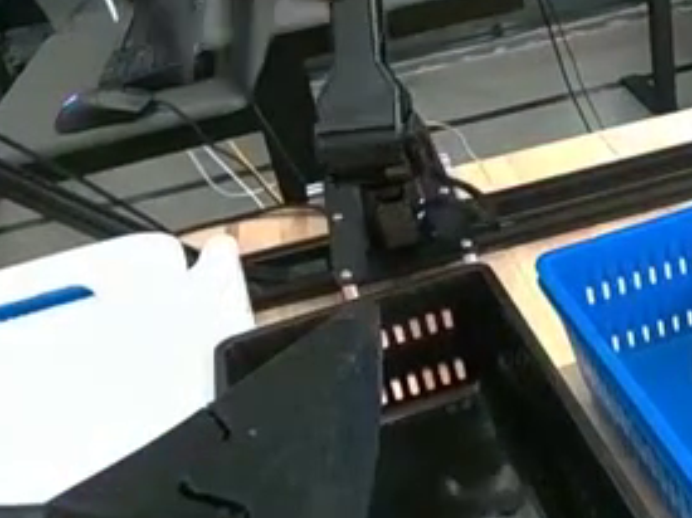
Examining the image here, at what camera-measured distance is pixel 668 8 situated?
9.194ft

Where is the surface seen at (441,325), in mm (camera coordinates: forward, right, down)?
(342, 41, 27)

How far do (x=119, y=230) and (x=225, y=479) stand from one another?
0.675m

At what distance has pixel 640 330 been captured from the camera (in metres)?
0.339

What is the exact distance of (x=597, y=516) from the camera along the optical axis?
0.813ft

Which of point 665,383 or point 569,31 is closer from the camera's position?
point 665,383

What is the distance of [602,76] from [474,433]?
10.920 ft

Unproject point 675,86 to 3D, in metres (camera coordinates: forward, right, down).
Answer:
(3.130, 1.337, -0.697)

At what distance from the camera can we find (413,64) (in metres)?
3.902

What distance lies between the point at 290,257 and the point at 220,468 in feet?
2.363

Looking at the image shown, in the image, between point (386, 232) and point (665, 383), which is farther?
point (386, 232)

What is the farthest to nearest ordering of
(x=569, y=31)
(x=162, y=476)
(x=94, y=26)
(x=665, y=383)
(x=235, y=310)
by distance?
1. (x=569, y=31)
2. (x=94, y=26)
3. (x=235, y=310)
4. (x=665, y=383)
5. (x=162, y=476)

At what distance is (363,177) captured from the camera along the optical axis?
2.346ft

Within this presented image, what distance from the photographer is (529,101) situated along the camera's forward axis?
130.04 inches

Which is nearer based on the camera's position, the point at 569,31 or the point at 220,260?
the point at 220,260

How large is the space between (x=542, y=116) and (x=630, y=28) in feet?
3.273

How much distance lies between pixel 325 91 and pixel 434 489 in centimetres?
42.1

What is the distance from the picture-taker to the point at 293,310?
733mm

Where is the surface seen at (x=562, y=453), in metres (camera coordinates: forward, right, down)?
(0.272, 0.073, 0.065)

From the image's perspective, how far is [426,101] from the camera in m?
3.538

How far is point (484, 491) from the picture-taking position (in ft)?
1.029

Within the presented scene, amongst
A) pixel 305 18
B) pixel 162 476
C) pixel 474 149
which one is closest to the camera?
pixel 162 476

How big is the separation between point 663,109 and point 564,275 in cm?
297.4
